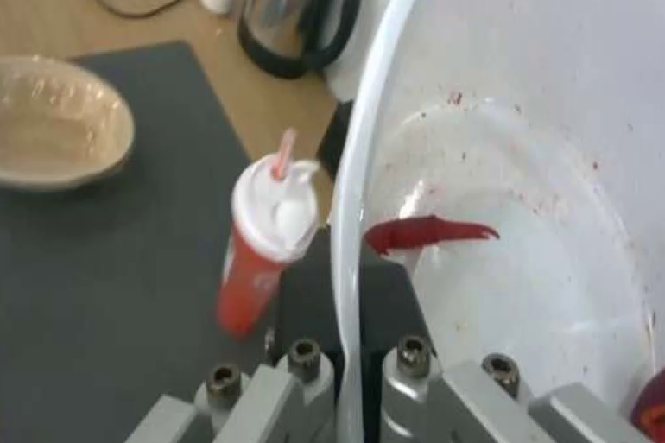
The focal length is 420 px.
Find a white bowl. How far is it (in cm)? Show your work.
Location: (21, 122)
Edge pixels: (27, 57), (27, 189)
Apparent span = 189 - 57 = 132 px
Actual span ≈ 15.3 cm
Depth = focal length * actual span / apparent span = 420 * 15.3 / 132 = 48.7 cm
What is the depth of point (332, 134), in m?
0.71
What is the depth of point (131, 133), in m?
0.54
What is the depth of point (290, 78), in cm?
82.5
